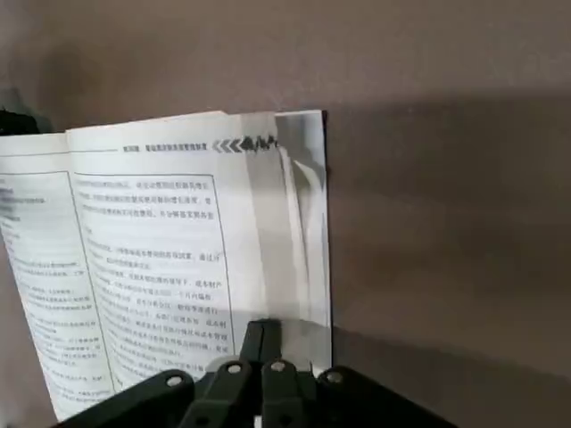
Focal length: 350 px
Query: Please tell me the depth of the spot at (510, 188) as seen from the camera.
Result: 10 cm
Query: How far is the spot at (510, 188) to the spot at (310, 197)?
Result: 7 cm
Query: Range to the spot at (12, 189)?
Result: 19 cm
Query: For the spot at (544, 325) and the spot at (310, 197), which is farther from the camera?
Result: the spot at (310, 197)
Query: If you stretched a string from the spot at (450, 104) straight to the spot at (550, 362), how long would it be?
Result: 8 cm
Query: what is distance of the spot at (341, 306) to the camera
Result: 14 cm
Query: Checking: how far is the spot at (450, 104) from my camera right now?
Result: 10 cm
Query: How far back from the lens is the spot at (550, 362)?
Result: 10 cm
